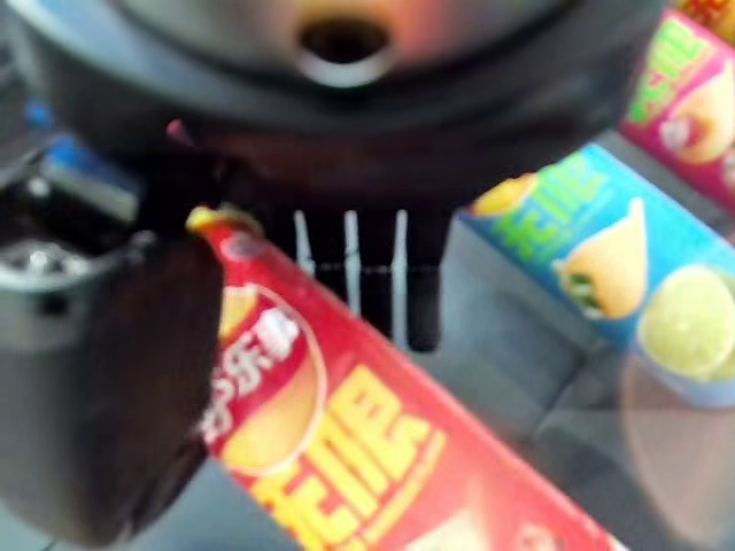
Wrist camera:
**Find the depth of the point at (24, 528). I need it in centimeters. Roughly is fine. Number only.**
23

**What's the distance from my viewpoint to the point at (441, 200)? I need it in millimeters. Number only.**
69

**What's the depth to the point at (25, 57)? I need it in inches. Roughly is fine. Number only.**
2

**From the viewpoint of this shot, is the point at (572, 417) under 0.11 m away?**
no

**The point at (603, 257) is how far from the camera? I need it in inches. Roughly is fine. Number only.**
6

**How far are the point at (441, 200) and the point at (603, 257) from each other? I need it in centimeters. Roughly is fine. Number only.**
13

